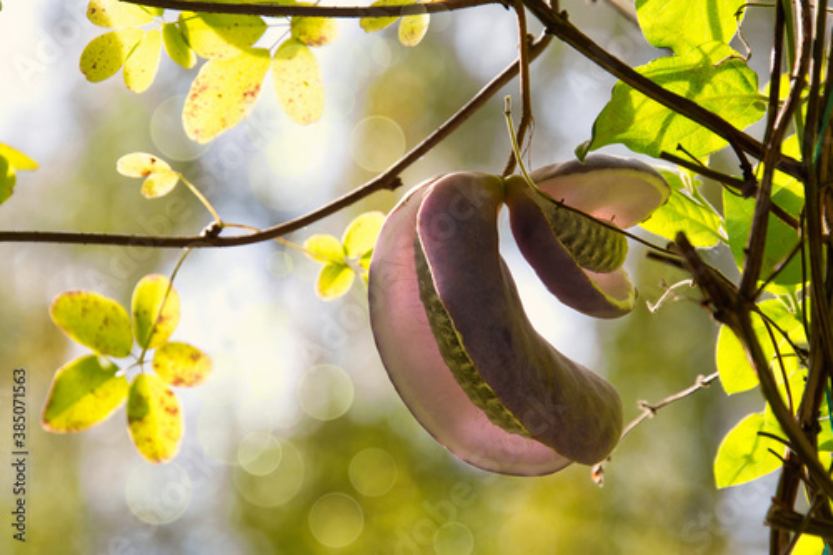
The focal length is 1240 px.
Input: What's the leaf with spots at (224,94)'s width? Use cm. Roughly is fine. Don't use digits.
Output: two centimetres
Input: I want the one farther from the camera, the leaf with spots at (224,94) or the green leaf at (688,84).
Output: the leaf with spots
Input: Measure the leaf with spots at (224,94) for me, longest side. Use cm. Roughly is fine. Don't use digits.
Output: four centimetres
